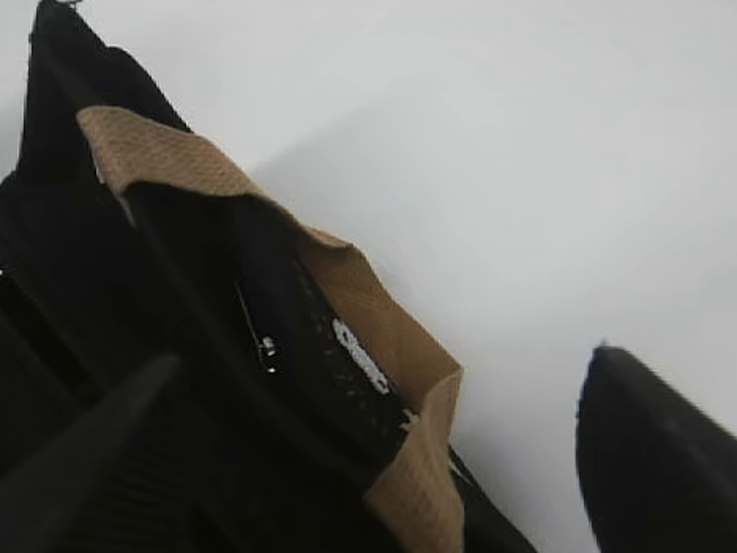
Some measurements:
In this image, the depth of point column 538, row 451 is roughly 0.319 m.
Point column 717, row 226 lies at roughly 0.345 m from the camera.
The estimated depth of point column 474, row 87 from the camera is 0.378 m.
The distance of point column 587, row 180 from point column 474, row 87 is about 0.073 m.
